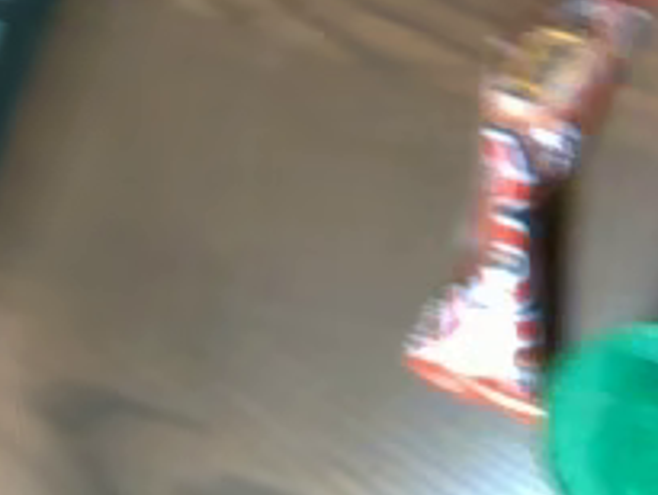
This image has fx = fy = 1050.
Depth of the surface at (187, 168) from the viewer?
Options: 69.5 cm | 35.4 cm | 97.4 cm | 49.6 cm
49.6 cm
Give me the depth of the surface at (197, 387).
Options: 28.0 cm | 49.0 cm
49.0 cm
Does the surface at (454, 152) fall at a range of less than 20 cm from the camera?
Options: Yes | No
No
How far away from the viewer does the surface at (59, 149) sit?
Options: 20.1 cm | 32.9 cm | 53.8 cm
53.8 cm
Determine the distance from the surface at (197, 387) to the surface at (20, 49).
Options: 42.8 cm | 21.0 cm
21.0 cm
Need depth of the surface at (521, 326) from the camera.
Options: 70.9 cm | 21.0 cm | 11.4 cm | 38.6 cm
38.6 cm
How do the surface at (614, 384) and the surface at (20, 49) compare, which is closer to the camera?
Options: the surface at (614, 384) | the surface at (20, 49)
the surface at (614, 384)
